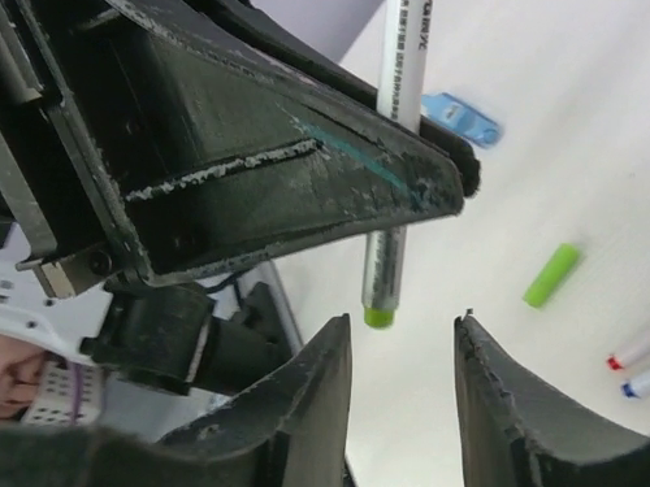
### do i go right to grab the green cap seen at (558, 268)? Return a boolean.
True

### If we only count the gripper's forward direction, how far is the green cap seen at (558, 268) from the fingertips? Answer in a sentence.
Measured along the approach axis, the fingertips are short of the green cap seen at (558, 268) by 12.1 cm.

